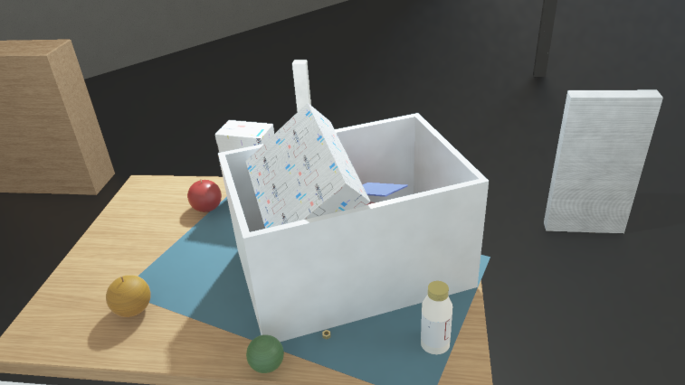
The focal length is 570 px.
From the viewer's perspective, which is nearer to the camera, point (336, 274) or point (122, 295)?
point (336, 274)

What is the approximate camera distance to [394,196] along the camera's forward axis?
45.32 inches

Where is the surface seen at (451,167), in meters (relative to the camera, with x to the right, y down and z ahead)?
(0.185, -0.042, 0.961)

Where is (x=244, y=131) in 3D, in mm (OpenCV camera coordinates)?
(-200, -125, 1161)

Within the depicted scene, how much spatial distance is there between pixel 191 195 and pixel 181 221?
62 millimetres

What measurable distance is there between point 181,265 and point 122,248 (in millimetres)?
147

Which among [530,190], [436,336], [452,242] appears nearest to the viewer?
[436,336]

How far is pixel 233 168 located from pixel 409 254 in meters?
0.348

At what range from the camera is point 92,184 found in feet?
8.482

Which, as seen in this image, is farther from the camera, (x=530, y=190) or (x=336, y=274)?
(x=530, y=190)

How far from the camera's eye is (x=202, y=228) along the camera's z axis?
1180mm

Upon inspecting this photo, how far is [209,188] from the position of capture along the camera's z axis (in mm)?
1195

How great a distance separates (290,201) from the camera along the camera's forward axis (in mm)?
850

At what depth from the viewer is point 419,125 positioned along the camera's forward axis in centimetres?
105.7

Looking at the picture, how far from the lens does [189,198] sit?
119.8 centimetres

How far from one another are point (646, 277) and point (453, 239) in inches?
54.90

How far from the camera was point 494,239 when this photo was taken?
219.2cm
